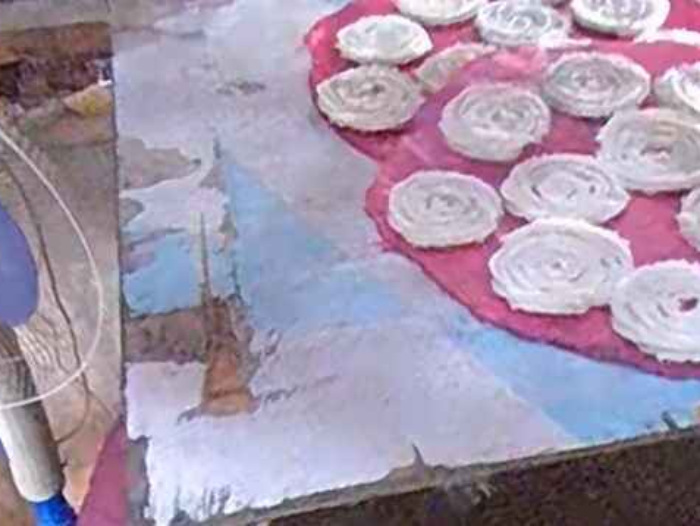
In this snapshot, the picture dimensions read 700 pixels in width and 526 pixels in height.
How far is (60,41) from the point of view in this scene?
1116mm

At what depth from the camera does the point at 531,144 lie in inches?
25.90

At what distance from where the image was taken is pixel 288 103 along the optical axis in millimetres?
728

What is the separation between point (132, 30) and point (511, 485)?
1.788 ft

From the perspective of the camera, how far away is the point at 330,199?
64.0 centimetres

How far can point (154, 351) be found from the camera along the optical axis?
0.536m

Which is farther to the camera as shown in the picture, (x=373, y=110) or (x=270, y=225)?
(x=373, y=110)

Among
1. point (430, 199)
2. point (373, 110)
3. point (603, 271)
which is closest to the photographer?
point (603, 271)

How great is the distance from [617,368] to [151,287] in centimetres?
27.2

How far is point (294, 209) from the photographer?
2.078 ft

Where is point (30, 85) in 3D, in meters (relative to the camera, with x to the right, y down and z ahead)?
(-0.373, -0.206, 1.133)

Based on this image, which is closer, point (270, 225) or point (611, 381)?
point (611, 381)

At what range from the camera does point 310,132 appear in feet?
2.302

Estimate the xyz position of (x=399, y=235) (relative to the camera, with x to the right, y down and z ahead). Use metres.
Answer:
(0.031, -0.017, 0.610)

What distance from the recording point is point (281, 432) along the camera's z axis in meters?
0.496

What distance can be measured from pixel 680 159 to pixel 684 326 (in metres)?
0.157

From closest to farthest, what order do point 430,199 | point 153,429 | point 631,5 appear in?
1. point 153,429
2. point 430,199
3. point 631,5

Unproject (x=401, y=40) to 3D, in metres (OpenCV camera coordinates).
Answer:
(0.041, -0.176, 0.767)

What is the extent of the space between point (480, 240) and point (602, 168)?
0.356 ft

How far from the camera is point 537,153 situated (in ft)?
2.138

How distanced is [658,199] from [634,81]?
123mm

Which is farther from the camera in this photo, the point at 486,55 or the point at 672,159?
the point at 486,55

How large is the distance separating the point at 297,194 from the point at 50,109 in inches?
24.61
